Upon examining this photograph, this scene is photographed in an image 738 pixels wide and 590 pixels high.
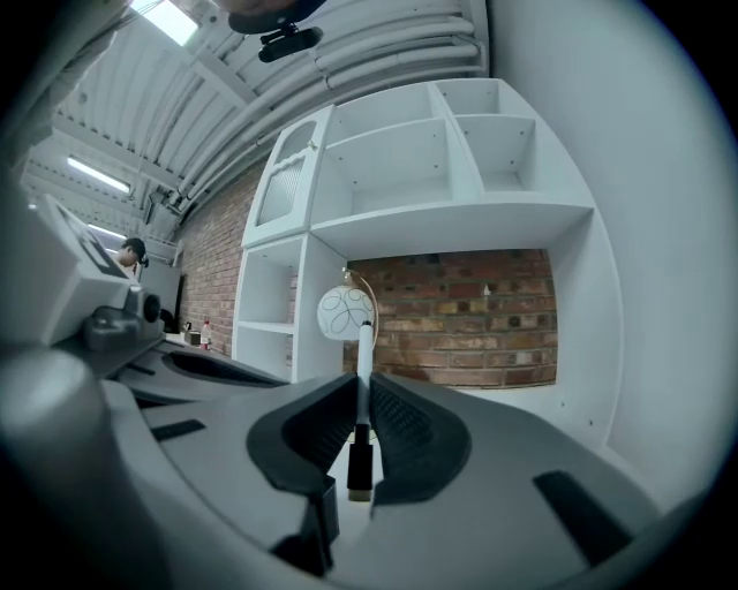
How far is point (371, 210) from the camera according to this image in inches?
25.65

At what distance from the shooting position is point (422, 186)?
1.940 ft

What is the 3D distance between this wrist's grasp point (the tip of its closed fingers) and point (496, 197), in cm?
38.7

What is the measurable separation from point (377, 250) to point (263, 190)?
481 mm

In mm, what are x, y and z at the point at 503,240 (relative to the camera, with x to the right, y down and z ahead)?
(380, -134, 406)

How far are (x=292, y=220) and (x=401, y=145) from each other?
418mm

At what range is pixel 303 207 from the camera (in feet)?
1.382

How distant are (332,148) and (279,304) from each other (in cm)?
59.9

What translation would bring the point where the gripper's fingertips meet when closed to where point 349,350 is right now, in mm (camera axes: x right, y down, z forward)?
(-62, 191, 540)

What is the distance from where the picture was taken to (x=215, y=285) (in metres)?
1.149

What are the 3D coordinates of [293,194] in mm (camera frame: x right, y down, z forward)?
(-226, -286, 469)

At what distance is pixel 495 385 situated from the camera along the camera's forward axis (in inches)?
17.50

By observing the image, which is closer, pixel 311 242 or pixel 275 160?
pixel 311 242

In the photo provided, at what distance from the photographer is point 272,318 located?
1.982 feet

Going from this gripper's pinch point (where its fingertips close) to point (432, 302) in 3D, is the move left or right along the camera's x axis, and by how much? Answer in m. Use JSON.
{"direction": "right", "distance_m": 0.231}

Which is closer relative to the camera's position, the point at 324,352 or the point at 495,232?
the point at 495,232

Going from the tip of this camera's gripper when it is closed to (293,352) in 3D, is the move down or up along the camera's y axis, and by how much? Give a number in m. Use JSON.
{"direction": "down", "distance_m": 0.096}

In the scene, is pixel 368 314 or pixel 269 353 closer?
pixel 368 314

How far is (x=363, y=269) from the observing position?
690mm

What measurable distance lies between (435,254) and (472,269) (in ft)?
0.458

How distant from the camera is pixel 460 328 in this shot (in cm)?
52.3

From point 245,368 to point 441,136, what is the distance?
67.7 cm

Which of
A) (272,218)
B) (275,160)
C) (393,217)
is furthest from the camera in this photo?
(275,160)

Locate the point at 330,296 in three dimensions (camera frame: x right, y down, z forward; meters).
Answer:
(-0.080, 0.019, 0.365)

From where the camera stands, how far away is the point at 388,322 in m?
0.617

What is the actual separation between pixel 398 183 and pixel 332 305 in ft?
1.866

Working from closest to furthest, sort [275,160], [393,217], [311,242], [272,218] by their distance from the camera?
1. [393,217]
2. [311,242]
3. [272,218]
4. [275,160]
